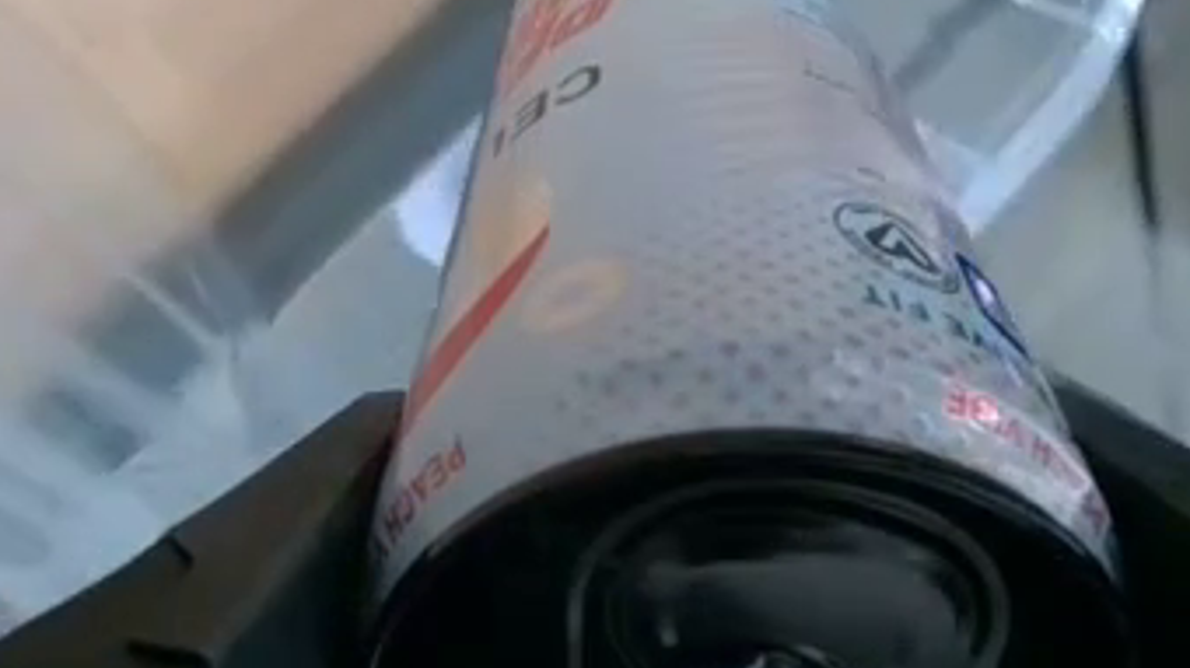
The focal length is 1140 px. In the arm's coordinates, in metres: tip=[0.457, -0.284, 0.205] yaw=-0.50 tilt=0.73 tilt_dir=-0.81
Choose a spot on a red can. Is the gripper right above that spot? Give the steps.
Red can: pixel (733, 162)
Where the gripper would land: (697, 464)
Error right in the picture ~ 0.008 m
Error up in the picture ~ 0.027 m
Picture right, in the arm's axes = (cos(yaw), sin(yaw)) = (cos(-0.50), sin(-0.50)) = (0.878, -0.479)
Picture up, in the arm's axes = (-sin(yaw), cos(yaw)) = (0.479, 0.878)
Move = error right * picture right + error up * picture up = 0.008 * (0.878, -0.479) + 0.027 * (0.479, 0.878) = (0.020, 0.020) m
New position = tip + move = (0.457, -0.284) + (0.020, 0.020) = (0.477, -0.264) m
Distance to move = sqrt(0.020**2 + 0.020**2) = 0.028 m
Lined up (within 0.02 m)? 0.028 >= 0.02, so no
